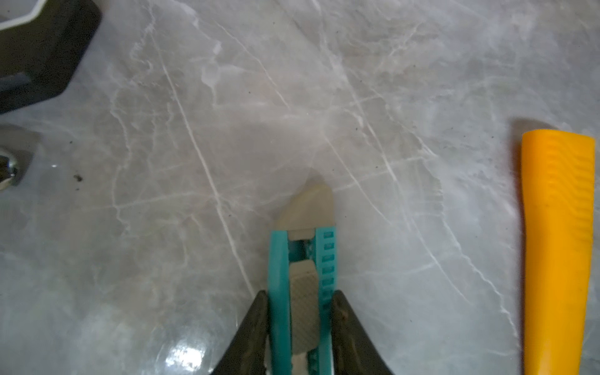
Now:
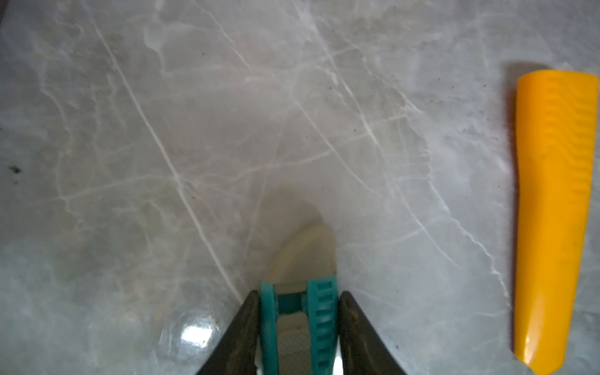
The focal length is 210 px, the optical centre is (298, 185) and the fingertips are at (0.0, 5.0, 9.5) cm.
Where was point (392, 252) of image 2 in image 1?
[407, 282]
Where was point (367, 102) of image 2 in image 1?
[388, 143]
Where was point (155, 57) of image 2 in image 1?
[209, 92]
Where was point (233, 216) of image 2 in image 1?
[263, 236]
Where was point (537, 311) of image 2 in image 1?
[546, 352]
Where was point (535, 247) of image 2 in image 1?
[543, 289]
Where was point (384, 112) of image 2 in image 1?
[403, 153]
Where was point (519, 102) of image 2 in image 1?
[524, 155]
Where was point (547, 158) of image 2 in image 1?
[550, 207]
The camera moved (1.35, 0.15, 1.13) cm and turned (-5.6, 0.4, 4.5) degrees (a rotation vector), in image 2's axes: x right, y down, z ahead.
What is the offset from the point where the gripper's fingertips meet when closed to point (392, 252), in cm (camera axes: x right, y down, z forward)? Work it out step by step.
In image 1: (407, 282)
Lens distortion: small
With the camera's turn undone = (407, 282) rotated by (5.6, -0.4, -4.5) degrees = (407, 250)
Parallax in x = 407 − 392 = 15 px
Pixels from centre = 407 − 298 = 109 px
Depth = (focal length × move right − pixels from centre × move ahead) / parallax = (210 × 1.35 − 109 × 1.13) / 15 = (283.5 − 123.17) / 15 = 160.33 / 15 = 10.7 cm
Right of the camera ≈ 4.8 cm
Down from the camera ≈ 3.2 cm
From the fingertips = (right, down, depth) − fingertips = (4.8, 3.2, 10.7) − (0.0, 5.0, 9.5) = (4.8, -1.8, 1.2) cm
Would the fingertips close on that exact spot? no
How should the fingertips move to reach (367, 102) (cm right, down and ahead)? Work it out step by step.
In image 1: (388, 143)
Lens distortion: small
With the camera's turn undone = (388, 143) rotated by (5.6, -0.4, -4.5) degrees = (384, 114)
Parallax in x = 384 − 367 = 17 px
Pixels from centre = 384 − 298 = 86 px
Depth = (focal length × move right − pixels from centre × move ahead) / parallax = (210 × 1.35 − 86 × 1.13) / 17 = (283.5 − 97.18) / 17 = 186.32 / 17 = 11.0 cm
Right of the camera ≈ 3.6 cm
Down from the camera ≈ -4.1 cm
From the fingertips = (right, down, depth) − fingertips = (3.6, -4.1, 11.0) − (0.0, 5.0, 9.5) = (3.6, -9.1, 1.5) cm
Would the fingertips close on that exact spot? no
